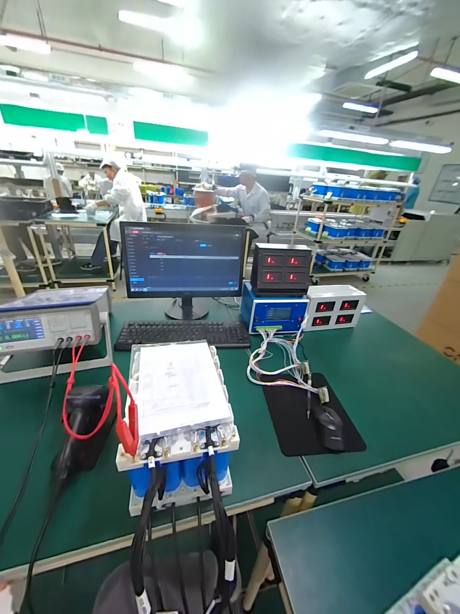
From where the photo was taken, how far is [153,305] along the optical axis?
1.012m

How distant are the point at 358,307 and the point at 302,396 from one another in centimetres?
47.8

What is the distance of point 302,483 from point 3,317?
0.732 m

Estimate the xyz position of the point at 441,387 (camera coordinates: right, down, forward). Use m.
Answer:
(0.732, 0.277, 0.828)

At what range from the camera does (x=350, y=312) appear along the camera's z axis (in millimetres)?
928

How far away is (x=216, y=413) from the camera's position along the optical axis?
40.1 centimetres

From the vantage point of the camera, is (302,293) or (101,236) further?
(101,236)

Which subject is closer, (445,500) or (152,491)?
(152,491)

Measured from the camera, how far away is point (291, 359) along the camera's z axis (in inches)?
30.16

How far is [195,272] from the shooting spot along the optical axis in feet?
2.978

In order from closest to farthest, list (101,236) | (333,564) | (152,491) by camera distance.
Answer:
(152,491)
(333,564)
(101,236)

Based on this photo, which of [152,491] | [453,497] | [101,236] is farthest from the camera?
[101,236]

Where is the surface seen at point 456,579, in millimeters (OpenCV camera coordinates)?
(292, 351, 308)

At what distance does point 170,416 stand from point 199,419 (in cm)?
4.7

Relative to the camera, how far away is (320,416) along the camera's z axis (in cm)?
56.2

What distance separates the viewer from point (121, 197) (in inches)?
97.70

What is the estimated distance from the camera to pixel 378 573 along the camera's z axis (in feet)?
1.406

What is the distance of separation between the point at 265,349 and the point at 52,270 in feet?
8.193

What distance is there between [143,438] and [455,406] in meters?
0.981

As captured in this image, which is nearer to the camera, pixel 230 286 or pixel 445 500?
pixel 445 500

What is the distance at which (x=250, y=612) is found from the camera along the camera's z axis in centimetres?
67.7

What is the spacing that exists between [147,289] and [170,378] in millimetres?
516

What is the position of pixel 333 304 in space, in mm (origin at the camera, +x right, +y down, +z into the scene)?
(386, -9, 891)
